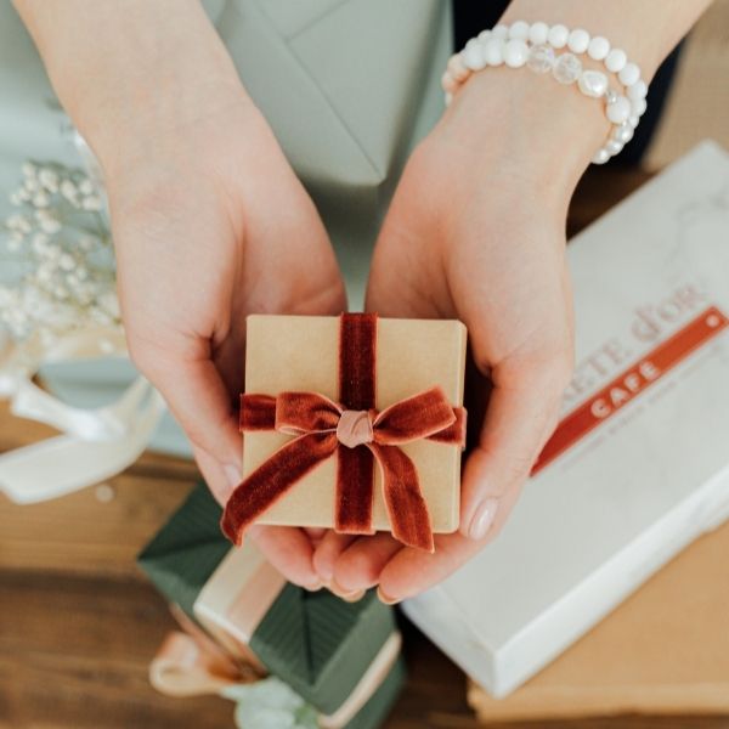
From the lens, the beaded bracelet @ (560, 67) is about 46 cm away.
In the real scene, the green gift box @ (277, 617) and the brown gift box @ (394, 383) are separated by 15 cm, point to point.
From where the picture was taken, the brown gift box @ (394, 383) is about 42 cm away.
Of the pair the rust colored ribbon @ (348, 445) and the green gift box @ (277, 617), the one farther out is the green gift box.
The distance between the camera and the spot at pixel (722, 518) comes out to 54 cm.
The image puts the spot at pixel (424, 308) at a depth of 48 cm.
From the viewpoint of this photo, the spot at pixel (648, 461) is 50 cm away.
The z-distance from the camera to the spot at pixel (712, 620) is 53 cm.
